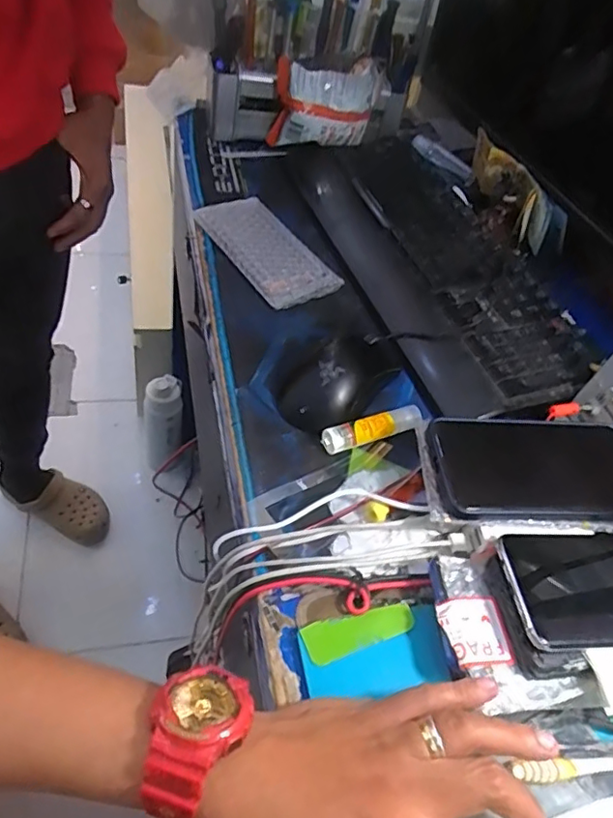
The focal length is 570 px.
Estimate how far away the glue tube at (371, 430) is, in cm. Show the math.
Endpoints: (321, 443), (421, 412)
Real size ~ 8.5 cm
Apparent size = sqrt((421 - 321)**2 + (443 - 412)**2) = 105 px
Distance = focal length * real size / apparent size = 570 * 8.5 / 105 = 46.1 cm
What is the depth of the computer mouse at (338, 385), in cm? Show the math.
Endpoints: (284, 420), (385, 346)
Real size ~ 10.5 cm
Apparent size = sqrt((385 - 284)**2 + (420 - 346)**2) = 125 px
Distance = focal length * real size / apparent size = 570 * 10.5 / 125 = 47.9 cm
